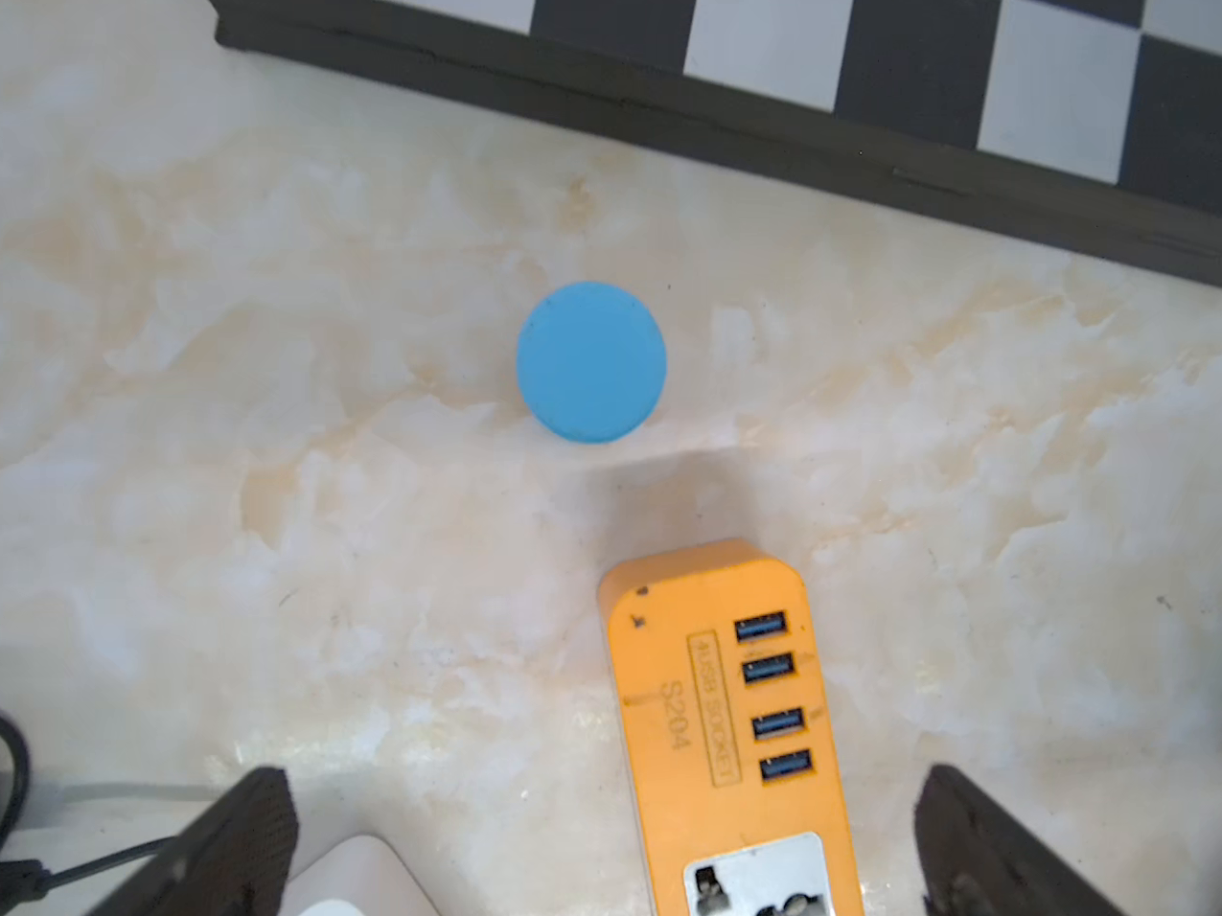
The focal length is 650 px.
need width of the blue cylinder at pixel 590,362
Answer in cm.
2.9 centimetres
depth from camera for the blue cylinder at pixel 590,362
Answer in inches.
4.9 inches
